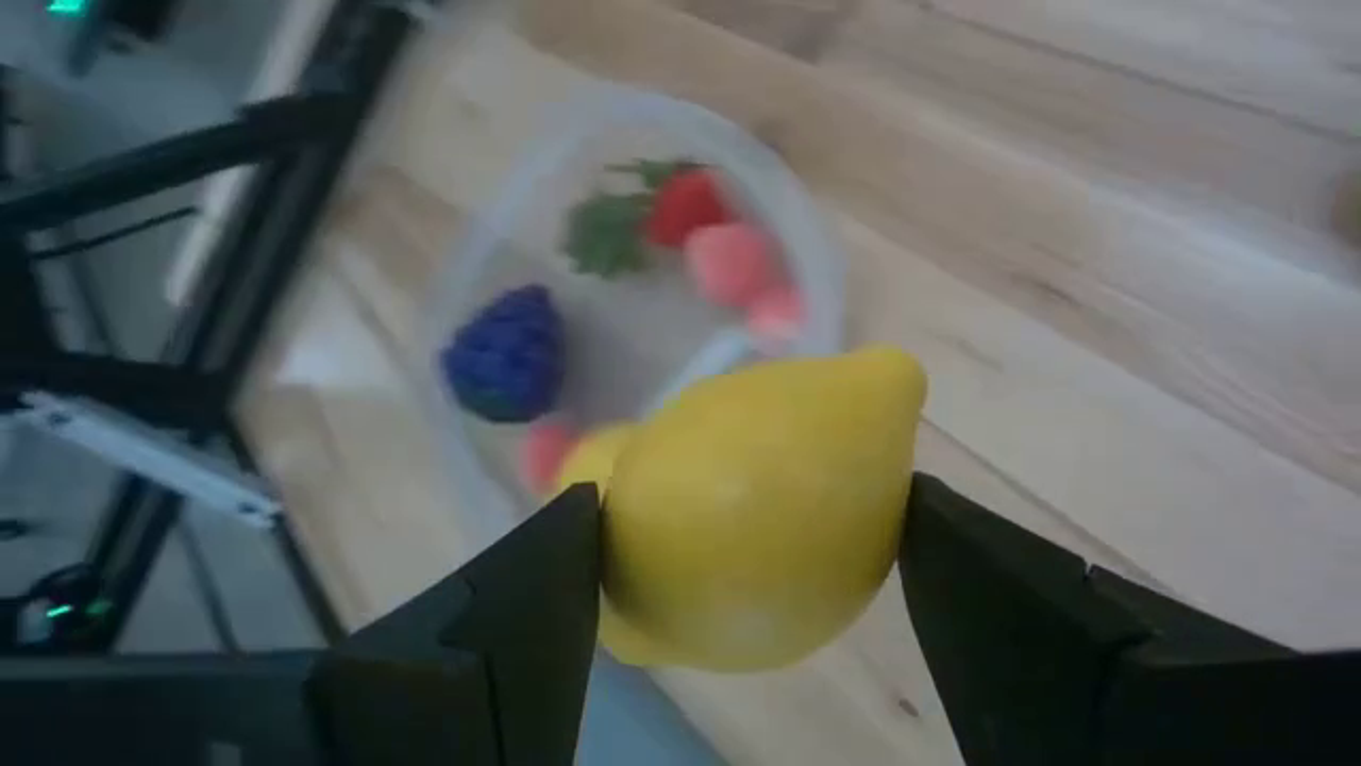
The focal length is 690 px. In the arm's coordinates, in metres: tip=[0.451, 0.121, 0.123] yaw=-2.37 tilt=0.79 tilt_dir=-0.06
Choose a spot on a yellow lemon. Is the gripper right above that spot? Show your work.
Yellow lemon: pixel (758, 511)
Where the gripper would land: (750, 505)
Offset right in the image ≈ 0.011 m
Offset up in the image ≈ -0.001 m
Image right, in the arm's axes = (cos(yaw), sin(yaw)) = (cos(-2.37), sin(-2.37)) = (-0.717, -0.697)
Image up, in the arm's axes = (-sin(yaw), cos(yaw)) = (0.697, -0.717)
Move = offset right · image right + offset up · image up = 0.011 · (-0.717, -0.697) + (-0.001) · (0.697, -0.717) = (-0.009, -0.007) m
Target = tip + move = (0.451, 0.121) + (-0.009, -0.007) = (0.442, 0.114) m
Length of the move = √((-0.009)² + (-0.007)²) = 0.011 m
Lined up (within 0.02 m)? 0.011 < 0.02, so yes
